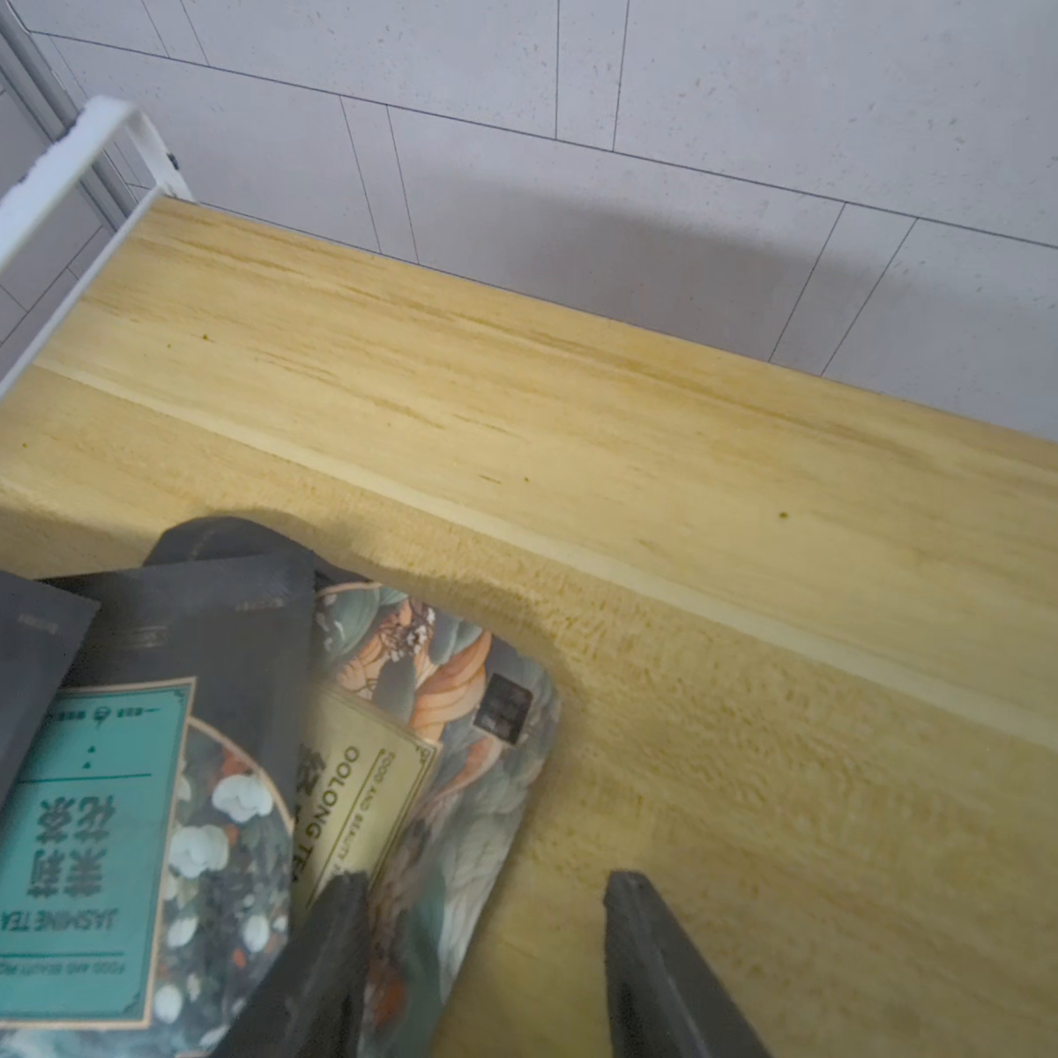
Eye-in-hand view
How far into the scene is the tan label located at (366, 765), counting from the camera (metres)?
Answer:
0.10 metres
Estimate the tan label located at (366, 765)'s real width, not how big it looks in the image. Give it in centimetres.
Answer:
2 centimetres
